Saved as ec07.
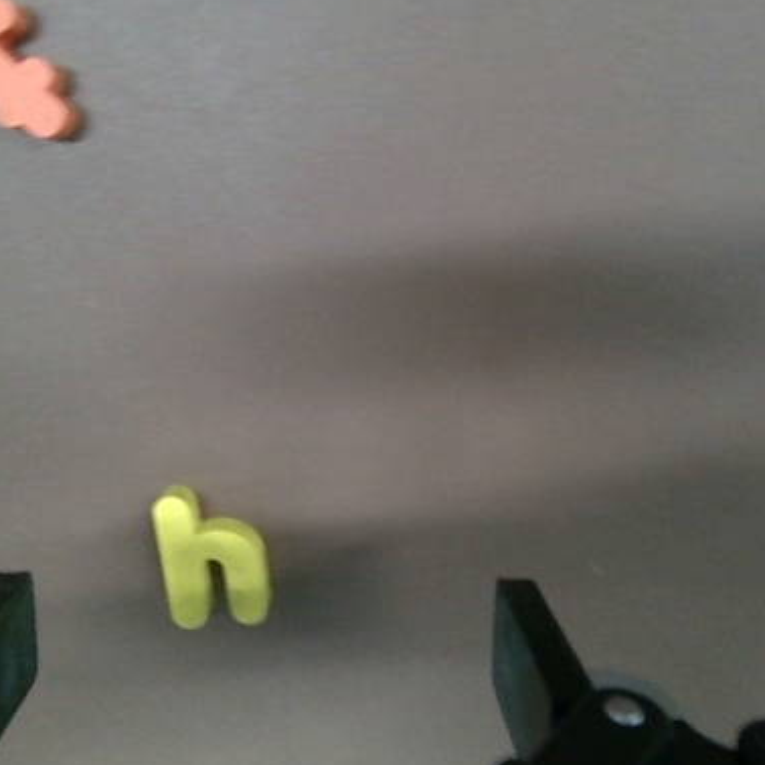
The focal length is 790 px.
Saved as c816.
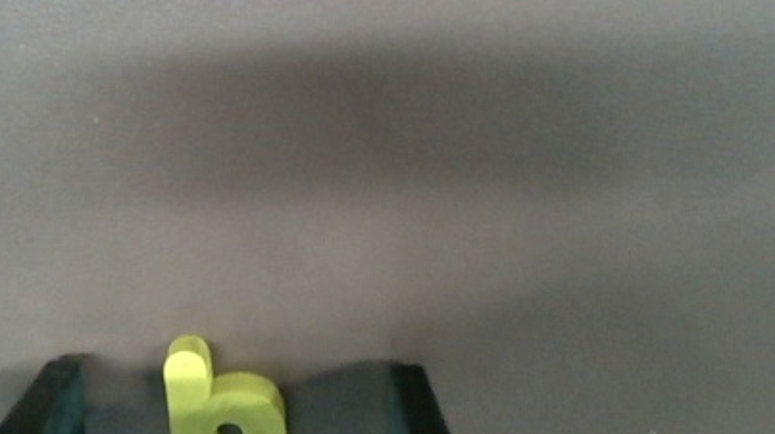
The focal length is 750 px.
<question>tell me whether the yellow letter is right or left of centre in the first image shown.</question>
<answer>Left.</answer>
